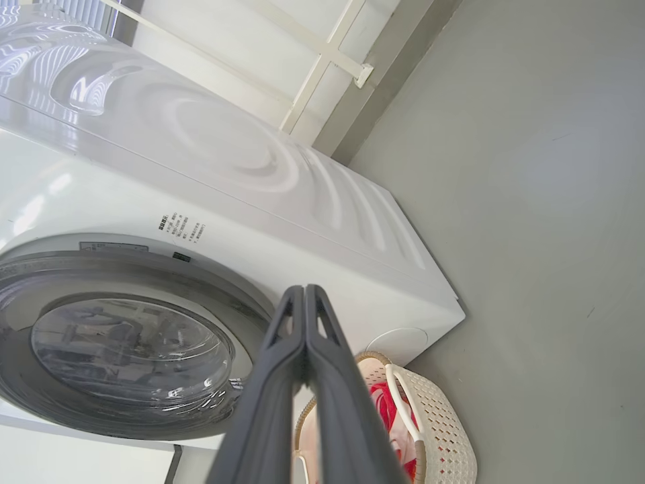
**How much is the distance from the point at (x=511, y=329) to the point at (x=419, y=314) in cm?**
I get 13.7 centimeters.

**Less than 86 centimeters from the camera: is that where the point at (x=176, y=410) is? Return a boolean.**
True

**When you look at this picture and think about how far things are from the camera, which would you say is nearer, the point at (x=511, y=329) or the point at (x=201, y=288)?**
I'd say the point at (x=201, y=288).

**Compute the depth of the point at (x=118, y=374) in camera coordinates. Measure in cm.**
54.2 centimeters or so.

